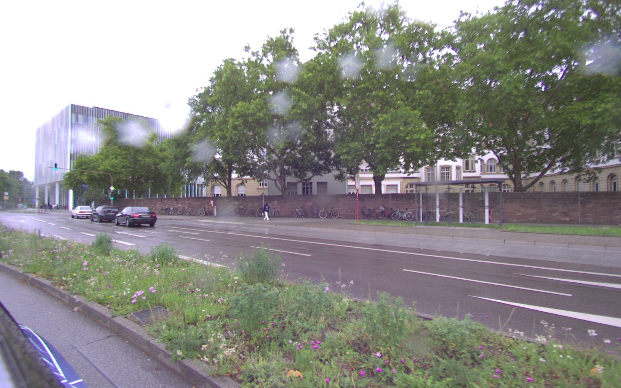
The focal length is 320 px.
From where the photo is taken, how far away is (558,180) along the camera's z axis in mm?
48711

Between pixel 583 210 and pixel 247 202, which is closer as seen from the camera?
pixel 583 210

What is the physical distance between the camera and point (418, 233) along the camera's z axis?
15.5 meters

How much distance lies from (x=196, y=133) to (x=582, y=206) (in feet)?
116

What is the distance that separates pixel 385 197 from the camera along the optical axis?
27823 mm

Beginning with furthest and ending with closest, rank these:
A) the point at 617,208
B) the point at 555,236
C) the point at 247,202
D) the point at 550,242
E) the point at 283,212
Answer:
the point at 247,202 > the point at 283,212 > the point at 617,208 > the point at 555,236 > the point at 550,242

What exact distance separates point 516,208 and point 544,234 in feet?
38.0

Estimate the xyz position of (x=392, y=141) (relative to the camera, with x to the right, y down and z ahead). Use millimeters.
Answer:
(5579, -3219, 20800)

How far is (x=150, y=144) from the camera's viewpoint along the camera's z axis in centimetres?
5119

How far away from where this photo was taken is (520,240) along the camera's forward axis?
12.5m

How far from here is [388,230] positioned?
57.3ft

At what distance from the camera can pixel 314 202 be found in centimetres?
3086

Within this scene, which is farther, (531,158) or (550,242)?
(531,158)

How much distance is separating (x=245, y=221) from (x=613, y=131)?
993 inches

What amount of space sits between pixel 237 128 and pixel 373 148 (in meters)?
10.8

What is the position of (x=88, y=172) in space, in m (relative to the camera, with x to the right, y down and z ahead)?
(-31.88, -2.97, 47.37)

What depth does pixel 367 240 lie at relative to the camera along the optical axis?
48.8ft

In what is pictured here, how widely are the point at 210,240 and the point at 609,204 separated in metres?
26.5

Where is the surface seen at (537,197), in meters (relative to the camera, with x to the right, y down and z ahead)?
(16.99, 0.35, 23.67)

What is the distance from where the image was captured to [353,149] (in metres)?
23.3

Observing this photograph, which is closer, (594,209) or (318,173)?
(594,209)

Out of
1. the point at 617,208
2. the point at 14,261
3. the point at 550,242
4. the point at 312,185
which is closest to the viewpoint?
the point at 14,261

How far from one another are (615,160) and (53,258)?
174 feet
